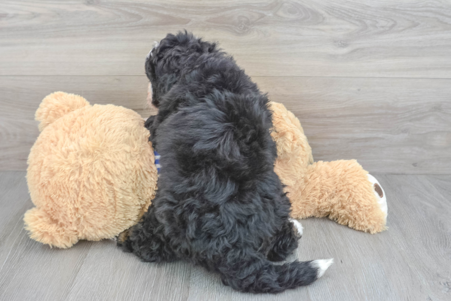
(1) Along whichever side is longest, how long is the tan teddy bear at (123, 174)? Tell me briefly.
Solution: 58.3 cm, roughly.
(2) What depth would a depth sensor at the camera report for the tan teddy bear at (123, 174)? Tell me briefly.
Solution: Its depth is about 69.1 cm.
